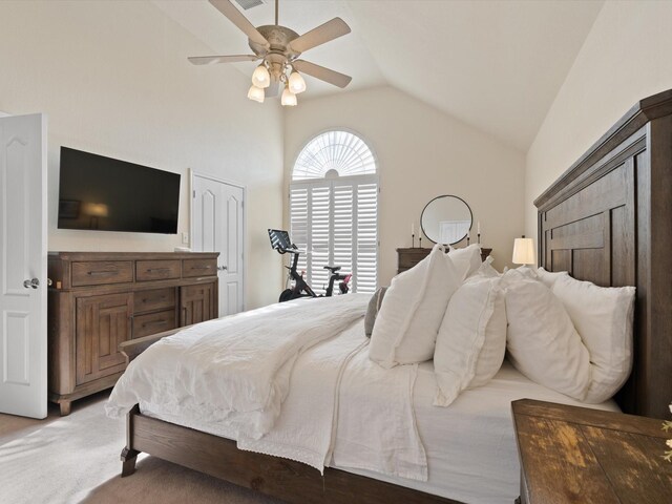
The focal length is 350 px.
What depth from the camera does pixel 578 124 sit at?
220cm

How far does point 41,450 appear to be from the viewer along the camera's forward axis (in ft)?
6.58

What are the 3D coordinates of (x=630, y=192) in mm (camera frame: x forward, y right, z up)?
(1173, 986, 199)

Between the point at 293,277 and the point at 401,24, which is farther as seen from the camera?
the point at 293,277

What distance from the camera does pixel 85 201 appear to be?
2867 mm

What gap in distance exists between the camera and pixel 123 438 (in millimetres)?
2158

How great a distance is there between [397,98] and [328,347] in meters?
4.53

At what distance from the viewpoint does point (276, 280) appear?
18.8 ft

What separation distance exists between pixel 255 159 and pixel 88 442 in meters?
4.02

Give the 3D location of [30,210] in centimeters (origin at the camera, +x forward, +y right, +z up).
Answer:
(241, -210, 29)

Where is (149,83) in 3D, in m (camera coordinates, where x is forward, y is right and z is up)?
(3.58, -1.90, 1.72)

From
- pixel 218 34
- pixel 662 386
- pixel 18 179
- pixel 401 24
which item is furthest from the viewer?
pixel 218 34

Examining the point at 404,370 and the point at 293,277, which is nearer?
the point at 404,370

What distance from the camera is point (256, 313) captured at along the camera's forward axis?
94.4 inches

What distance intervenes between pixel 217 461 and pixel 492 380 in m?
1.20

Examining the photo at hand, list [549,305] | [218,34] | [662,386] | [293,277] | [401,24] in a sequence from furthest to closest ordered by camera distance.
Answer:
[293,277] > [218,34] > [401,24] > [549,305] > [662,386]

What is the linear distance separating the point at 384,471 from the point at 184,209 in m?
3.60

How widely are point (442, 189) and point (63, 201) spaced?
168 inches

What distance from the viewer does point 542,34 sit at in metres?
2.15

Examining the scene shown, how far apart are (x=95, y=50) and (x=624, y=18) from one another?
12.4 feet

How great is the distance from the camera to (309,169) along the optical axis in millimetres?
5805

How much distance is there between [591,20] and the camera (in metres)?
1.86

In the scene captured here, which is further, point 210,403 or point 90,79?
point 90,79
